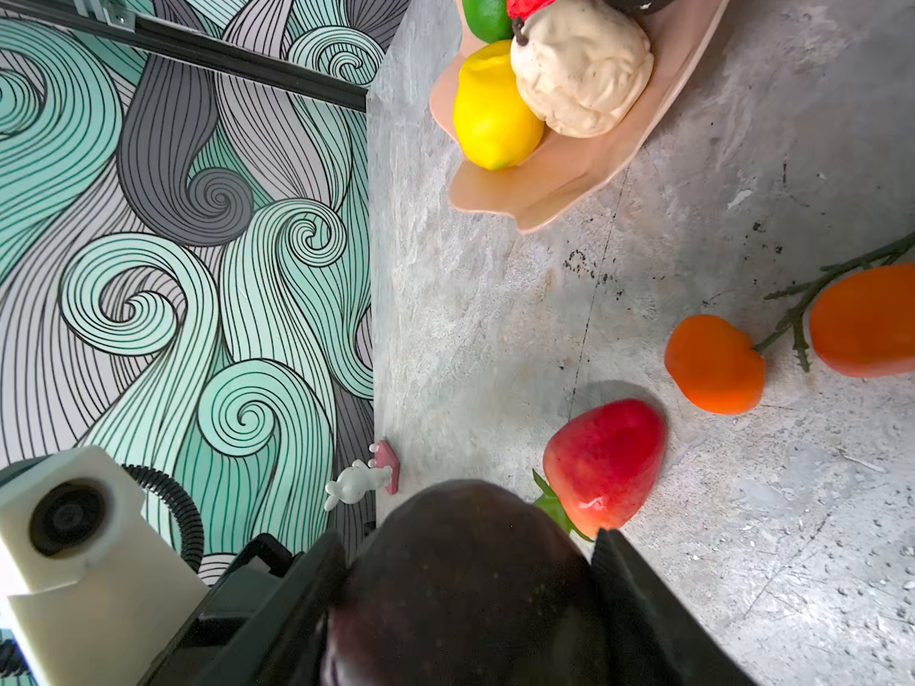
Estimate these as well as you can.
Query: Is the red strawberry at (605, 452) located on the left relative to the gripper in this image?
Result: Nope.
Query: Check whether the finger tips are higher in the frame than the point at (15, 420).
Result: Nope.
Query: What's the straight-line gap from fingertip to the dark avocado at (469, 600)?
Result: 21 millimetres.
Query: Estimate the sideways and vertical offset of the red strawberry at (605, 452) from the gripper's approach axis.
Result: 75 millimetres right, then 69 millimetres down.
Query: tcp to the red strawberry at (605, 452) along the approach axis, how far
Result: 102 millimetres.
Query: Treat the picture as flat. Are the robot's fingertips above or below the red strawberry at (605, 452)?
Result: Below.
